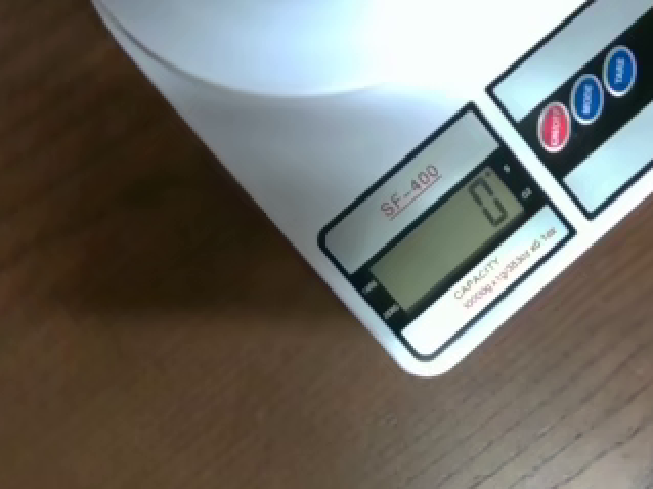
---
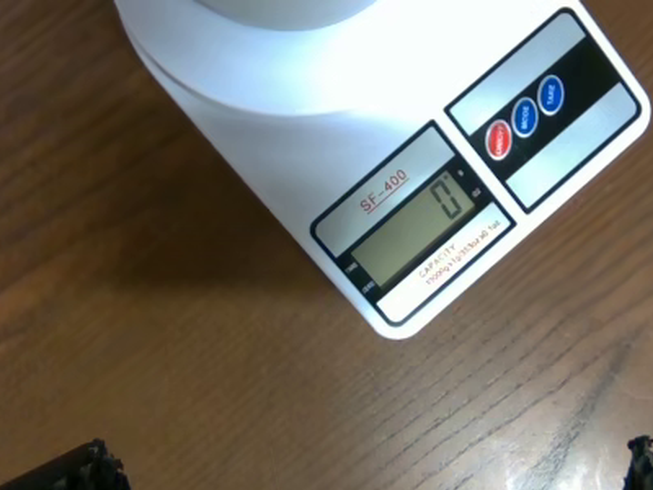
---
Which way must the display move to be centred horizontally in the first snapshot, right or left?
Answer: left
